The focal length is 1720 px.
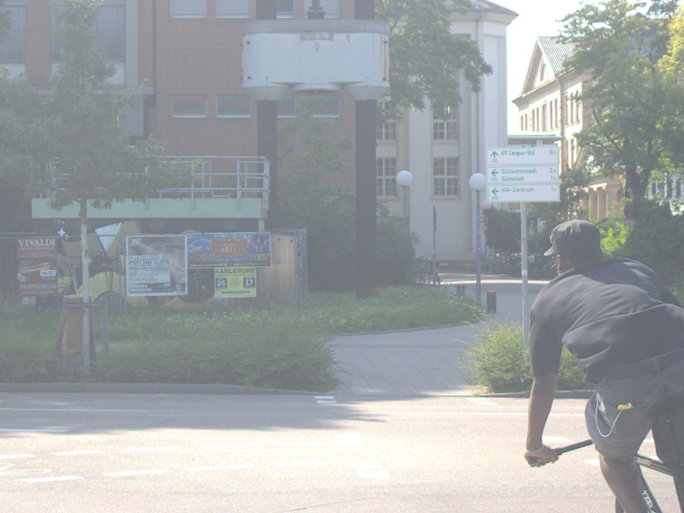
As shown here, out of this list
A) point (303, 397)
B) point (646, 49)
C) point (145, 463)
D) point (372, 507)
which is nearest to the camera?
point (372, 507)

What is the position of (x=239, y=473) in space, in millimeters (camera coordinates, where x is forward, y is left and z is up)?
(13626, 808, -1713)

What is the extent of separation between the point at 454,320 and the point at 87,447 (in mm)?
20090

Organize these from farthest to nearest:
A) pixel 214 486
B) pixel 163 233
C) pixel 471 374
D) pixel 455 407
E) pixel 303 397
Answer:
pixel 163 233, pixel 471 374, pixel 303 397, pixel 455 407, pixel 214 486

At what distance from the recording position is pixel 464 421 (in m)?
18.6

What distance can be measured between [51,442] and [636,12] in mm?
48672

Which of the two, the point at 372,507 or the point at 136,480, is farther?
the point at 136,480

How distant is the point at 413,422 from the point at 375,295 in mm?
23061

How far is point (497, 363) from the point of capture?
23.9 meters

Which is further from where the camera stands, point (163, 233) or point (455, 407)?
point (163, 233)

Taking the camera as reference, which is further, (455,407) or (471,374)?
(471,374)

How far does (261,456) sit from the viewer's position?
15.0 m

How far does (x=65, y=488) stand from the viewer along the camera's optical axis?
41.6ft

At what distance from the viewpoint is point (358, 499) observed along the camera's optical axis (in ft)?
38.8

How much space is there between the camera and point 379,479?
1320 centimetres

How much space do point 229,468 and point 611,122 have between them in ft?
167

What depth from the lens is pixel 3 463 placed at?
567 inches

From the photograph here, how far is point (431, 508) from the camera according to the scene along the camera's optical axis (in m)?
11.3

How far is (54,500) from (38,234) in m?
31.6

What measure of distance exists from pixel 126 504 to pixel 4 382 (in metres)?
13.3

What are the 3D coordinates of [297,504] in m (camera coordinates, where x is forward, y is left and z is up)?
(11.37, 0.29, -1.63)

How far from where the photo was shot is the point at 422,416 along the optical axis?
19.5 m

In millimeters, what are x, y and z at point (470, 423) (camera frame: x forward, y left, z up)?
(18647, -1386, -1797)
